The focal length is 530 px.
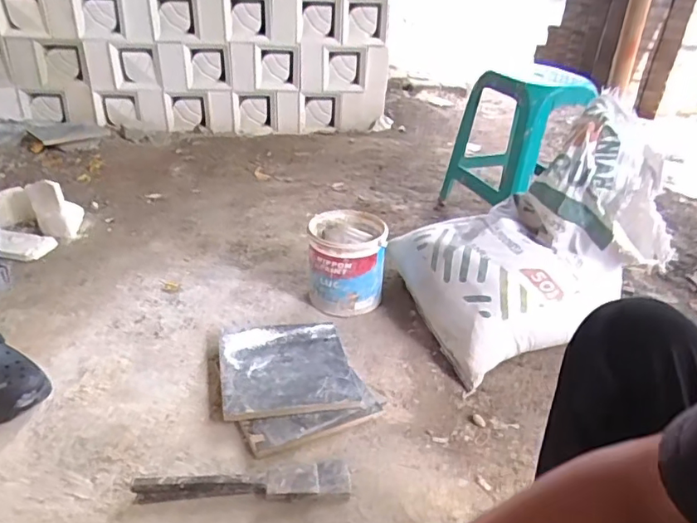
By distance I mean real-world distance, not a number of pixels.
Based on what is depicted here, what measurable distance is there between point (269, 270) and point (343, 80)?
1133 mm

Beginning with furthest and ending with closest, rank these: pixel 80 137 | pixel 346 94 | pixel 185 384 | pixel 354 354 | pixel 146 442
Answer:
pixel 346 94
pixel 80 137
pixel 354 354
pixel 185 384
pixel 146 442

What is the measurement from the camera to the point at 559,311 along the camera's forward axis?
1057 millimetres

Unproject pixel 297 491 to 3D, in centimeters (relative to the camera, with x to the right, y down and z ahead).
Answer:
(-7.7, 34.6, 80.4)

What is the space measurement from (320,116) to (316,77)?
0.176 m

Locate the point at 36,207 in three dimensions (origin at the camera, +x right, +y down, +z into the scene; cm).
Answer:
(-78.7, -13.5, 134.7)

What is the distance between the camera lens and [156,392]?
3.159ft

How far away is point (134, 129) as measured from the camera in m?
2.049

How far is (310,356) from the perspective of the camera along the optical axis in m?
1.048

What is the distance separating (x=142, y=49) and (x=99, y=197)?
0.664 m

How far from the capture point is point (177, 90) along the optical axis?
2069 millimetres

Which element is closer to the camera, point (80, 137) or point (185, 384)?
point (185, 384)

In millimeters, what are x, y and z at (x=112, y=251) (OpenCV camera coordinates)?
(-596, -26, 1344)

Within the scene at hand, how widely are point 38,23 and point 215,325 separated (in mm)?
1454

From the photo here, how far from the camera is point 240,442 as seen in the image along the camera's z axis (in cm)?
88.9

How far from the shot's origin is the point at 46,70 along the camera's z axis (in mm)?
1960

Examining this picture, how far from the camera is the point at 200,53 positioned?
1981 mm

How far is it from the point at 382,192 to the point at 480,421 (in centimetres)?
100.7

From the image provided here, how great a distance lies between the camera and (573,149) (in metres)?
1.063

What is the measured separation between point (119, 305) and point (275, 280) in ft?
1.161

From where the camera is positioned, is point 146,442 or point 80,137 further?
point 80,137

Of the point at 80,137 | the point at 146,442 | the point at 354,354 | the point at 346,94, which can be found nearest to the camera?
the point at 146,442

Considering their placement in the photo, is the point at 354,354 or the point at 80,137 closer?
the point at 354,354
